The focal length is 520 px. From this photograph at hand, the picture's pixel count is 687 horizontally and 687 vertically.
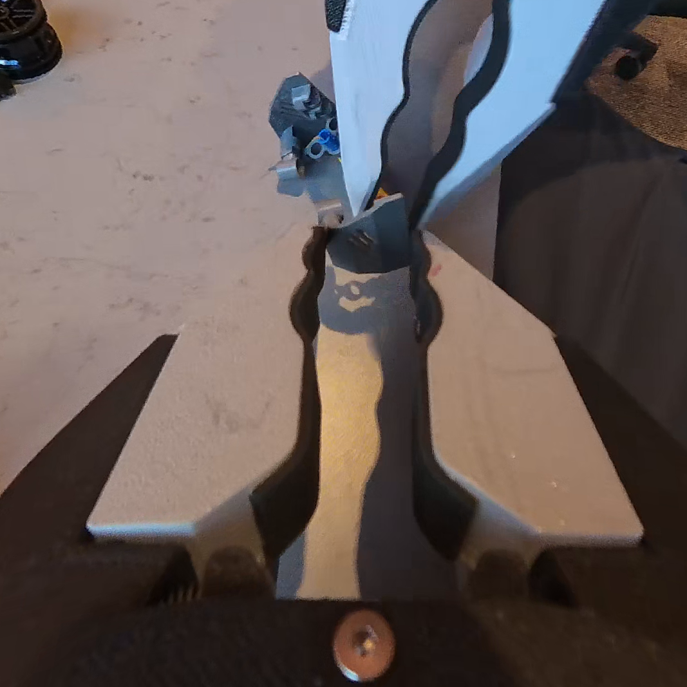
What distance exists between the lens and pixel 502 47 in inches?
5.28

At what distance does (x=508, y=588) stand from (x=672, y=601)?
0.018 meters

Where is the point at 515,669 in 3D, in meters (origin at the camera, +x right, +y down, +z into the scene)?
(0.016, 0.029, 0.051)

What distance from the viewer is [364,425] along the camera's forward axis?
17.1cm

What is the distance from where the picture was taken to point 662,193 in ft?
1.026

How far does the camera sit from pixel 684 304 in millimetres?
283

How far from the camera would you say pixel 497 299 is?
0.333 feet

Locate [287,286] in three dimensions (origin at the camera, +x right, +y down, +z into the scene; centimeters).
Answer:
(-1.1, -1.3, 10.7)

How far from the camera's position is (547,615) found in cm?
5.5

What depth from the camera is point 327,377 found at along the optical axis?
0.174 m

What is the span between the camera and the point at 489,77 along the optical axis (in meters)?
0.141

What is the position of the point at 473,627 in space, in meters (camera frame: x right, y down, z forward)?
(0.013, 0.027, 0.054)

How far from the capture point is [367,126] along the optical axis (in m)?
0.149
